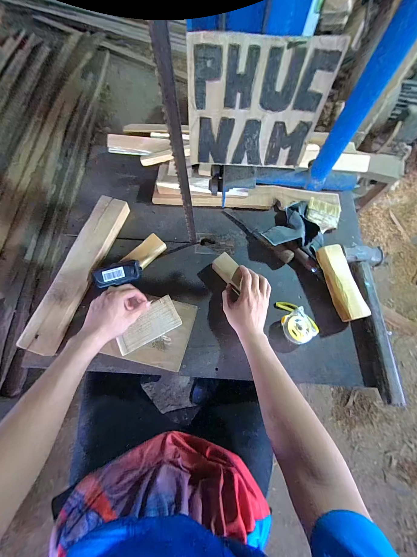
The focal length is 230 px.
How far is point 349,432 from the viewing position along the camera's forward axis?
1.100 m

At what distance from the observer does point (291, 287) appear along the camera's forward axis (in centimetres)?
55.9

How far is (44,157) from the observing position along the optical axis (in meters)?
1.273

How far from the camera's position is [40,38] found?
1.353 metres

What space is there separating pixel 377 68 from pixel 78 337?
530 mm

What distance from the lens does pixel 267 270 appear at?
22.46 inches

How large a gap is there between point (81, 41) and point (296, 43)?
6.807 feet

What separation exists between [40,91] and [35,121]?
0.203 m

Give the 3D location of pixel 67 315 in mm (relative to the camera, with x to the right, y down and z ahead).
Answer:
(-310, 82, 497)

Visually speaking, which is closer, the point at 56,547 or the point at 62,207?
the point at 56,547

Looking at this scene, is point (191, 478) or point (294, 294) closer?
point (191, 478)

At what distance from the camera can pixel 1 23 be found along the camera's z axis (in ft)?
3.882

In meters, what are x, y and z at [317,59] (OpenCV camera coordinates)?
(0.126, -0.253, 0.261)

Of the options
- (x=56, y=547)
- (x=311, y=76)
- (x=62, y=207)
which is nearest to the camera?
(x=311, y=76)

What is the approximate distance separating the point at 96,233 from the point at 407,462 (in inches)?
64.98

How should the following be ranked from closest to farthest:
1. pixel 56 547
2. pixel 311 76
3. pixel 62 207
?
1. pixel 311 76
2. pixel 56 547
3. pixel 62 207

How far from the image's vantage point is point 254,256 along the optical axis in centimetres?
58.4

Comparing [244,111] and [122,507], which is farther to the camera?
[122,507]

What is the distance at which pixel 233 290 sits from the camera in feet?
1.693

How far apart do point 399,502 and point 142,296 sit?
147.8cm

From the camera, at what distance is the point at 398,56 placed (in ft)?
0.741

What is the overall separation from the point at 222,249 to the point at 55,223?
1.132 metres

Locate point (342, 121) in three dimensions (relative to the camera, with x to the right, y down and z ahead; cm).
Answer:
(17.5, -20.4, 29.5)
